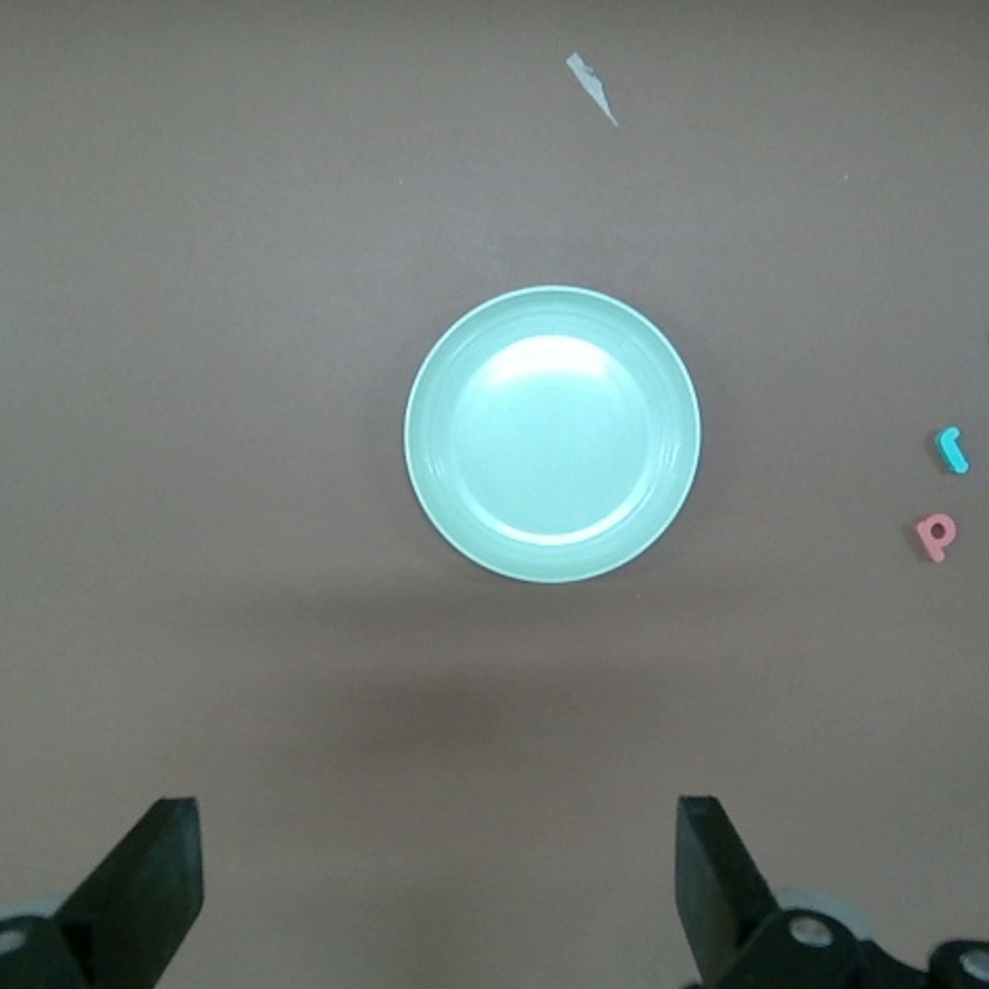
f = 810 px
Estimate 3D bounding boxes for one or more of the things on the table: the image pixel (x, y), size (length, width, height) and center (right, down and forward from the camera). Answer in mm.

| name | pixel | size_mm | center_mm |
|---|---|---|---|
| mint green plate | [552, 434] | [193, 193, 20] | [39, -39, 556] |

